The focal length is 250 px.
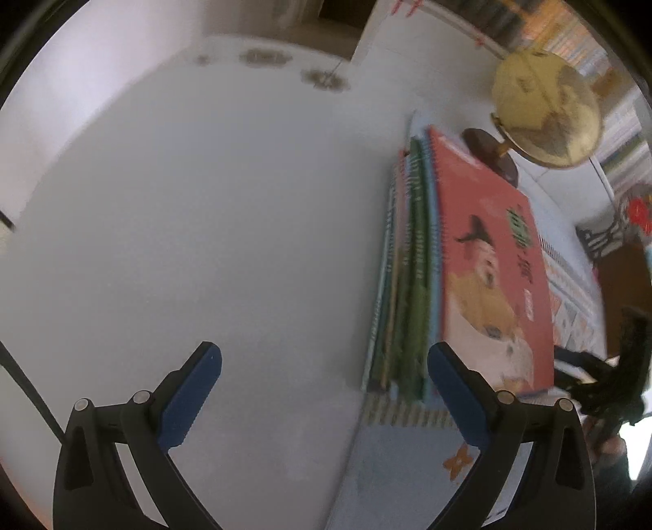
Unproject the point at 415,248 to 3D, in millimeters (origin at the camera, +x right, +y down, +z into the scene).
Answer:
(60, -15, 154)

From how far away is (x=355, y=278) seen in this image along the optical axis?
0.178 meters

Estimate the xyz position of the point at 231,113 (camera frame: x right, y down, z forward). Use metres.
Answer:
(-0.092, -0.158, 0.203)

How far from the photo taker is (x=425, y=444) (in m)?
0.144

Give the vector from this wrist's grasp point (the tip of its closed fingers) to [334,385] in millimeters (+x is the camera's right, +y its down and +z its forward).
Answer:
(7, 37, 16)

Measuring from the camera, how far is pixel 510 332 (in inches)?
5.09

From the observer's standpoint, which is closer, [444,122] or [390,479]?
[390,479]

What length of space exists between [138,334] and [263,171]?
0.153m

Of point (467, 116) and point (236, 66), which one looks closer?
point (236, 66)

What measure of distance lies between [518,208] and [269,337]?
25.5 cm

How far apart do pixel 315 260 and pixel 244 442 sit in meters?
0.129

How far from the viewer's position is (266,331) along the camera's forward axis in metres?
0.148

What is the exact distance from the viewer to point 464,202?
157 millimetres

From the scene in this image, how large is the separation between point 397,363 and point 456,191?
12.6 centimetres

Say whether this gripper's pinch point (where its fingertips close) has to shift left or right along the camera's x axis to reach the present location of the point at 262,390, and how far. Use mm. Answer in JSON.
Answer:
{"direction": "left", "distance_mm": 36}

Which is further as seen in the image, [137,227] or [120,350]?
[137,227]

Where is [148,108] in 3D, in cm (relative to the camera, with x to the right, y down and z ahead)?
(-19.1, -17.9, 18.0)

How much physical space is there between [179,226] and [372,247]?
14.4 centimetres

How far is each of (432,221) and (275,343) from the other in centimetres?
12.5

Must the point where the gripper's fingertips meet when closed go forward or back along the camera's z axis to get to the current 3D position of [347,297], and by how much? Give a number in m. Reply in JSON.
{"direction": "forward", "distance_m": 0.041}

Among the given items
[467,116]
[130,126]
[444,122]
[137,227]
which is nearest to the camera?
[137,227]

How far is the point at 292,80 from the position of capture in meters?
0.253

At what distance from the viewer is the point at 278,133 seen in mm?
208

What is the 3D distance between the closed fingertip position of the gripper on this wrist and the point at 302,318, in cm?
3.0

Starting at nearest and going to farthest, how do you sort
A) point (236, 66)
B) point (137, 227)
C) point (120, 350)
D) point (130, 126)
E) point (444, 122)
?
point (120, 350) → point (137, 227) → point (130, 126) → point (236, 66) → point (444, 122)

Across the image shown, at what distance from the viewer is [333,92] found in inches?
10.31

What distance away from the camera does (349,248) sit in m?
0.185
